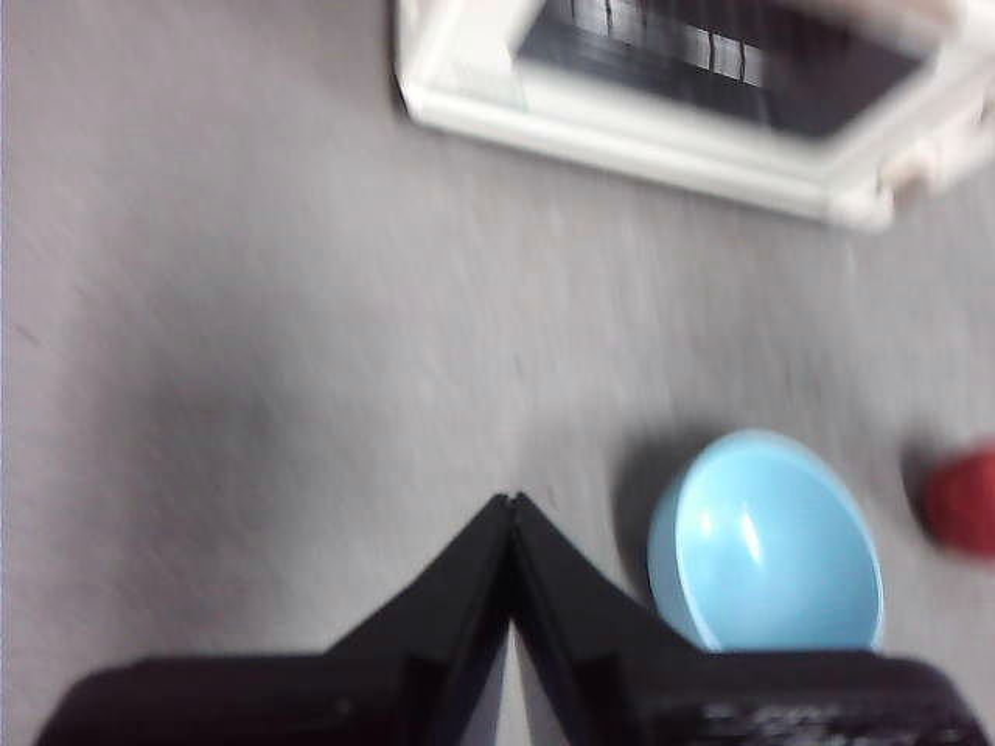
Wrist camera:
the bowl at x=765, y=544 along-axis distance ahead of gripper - 20.9 cm
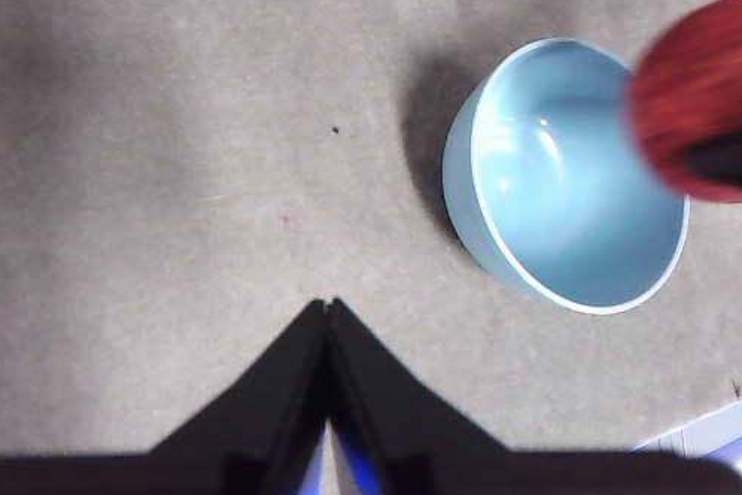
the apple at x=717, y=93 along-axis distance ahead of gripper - 9.7 cm
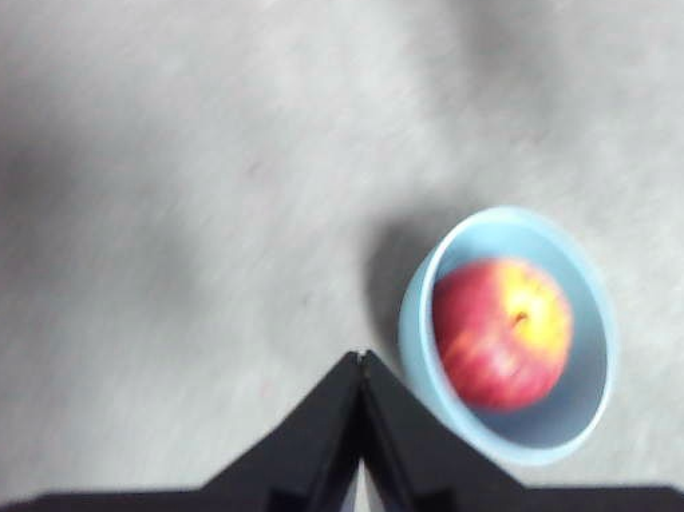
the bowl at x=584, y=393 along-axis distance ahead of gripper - 15.4 cm
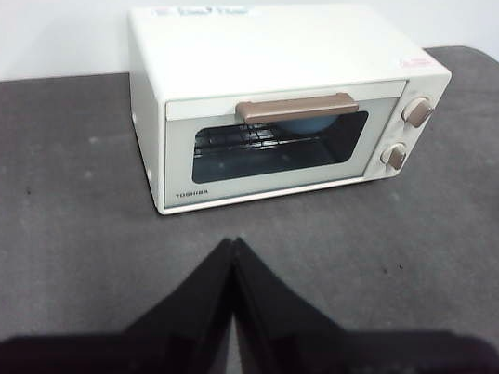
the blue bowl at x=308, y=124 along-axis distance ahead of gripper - 39.7 cm
